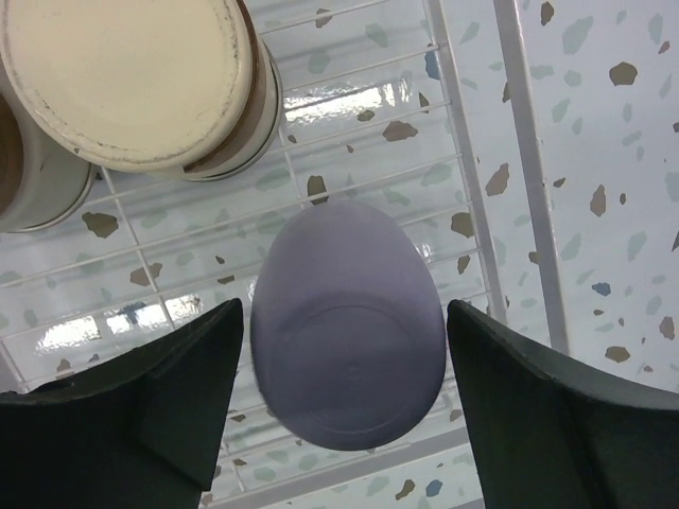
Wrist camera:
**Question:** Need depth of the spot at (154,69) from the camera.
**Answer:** 11.1 cm.

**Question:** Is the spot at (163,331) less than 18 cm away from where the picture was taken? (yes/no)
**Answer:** No.

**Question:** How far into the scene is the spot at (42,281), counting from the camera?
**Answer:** 24.5 cm.

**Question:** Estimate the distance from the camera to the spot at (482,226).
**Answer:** 27.2 cm.

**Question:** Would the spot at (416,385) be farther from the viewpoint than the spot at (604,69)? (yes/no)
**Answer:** No.

